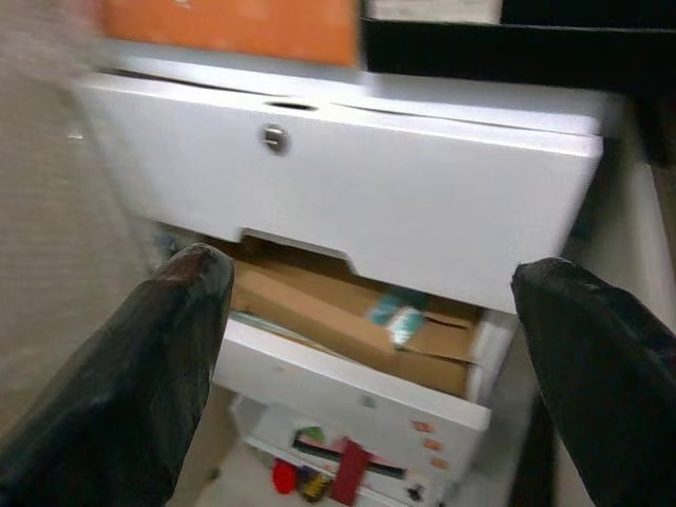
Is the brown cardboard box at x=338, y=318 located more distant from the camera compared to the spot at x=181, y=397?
yes
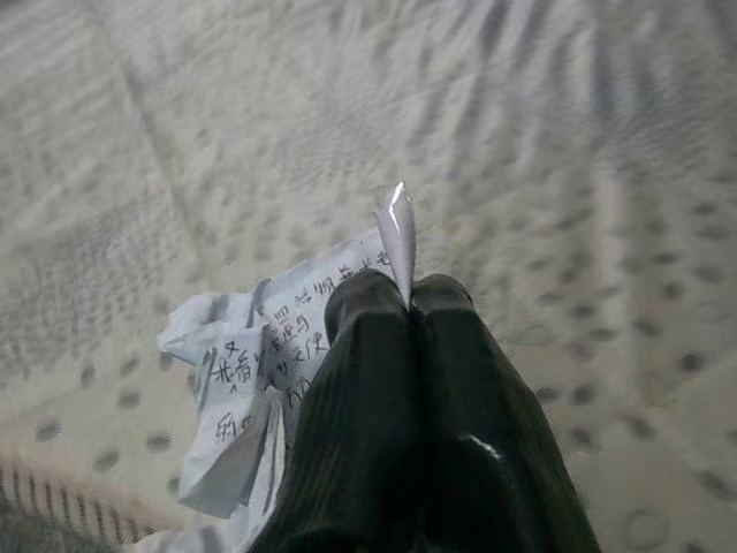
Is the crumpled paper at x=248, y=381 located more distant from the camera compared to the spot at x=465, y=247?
no
